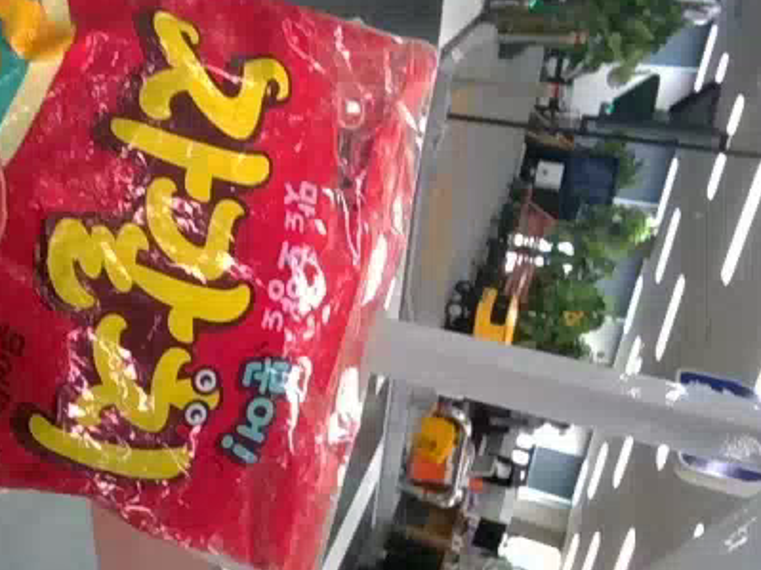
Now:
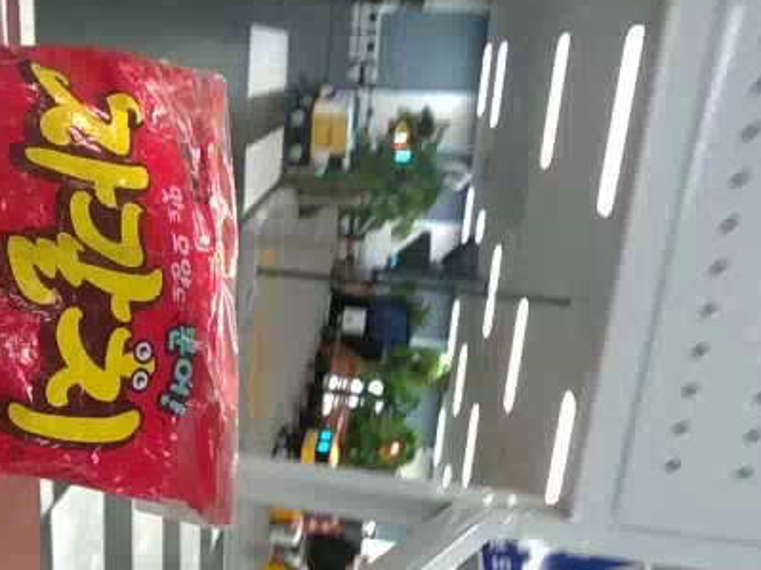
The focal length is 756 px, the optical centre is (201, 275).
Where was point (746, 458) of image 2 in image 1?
out of view
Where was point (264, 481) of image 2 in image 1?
[515, 375]
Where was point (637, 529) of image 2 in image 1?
out of view
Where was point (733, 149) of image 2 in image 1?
out of view
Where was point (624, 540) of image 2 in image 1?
out of view
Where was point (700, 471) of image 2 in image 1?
out of view
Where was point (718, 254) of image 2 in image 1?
out of view
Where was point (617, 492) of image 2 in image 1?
out of view
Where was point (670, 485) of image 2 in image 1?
out of view
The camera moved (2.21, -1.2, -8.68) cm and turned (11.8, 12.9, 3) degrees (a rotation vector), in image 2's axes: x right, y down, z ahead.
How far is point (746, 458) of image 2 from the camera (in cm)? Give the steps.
Same point in image 1: out of view, so can't triangulate
Depth by eye ≈ 28.7 cm
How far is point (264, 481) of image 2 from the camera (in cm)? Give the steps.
Same point in image 1: (515, 375)
Lens distortion: small
With the camera's turn undone = (515, 375) rotated by (-11.8, -12.9, -3) degrees = (347, 516)
Shift in x = 347 - 264 = 83 px
Pixels from centre = 347 - 201 = 146 px
Depth = (focal length × move right - pixels from centre × move ahead) / shift = (756 × 2.21 - 146 × (-8.68)) / 83 = (1670.76 - (-1267.28)) / 83 = 2938.04 / 83 = 35.4 cm
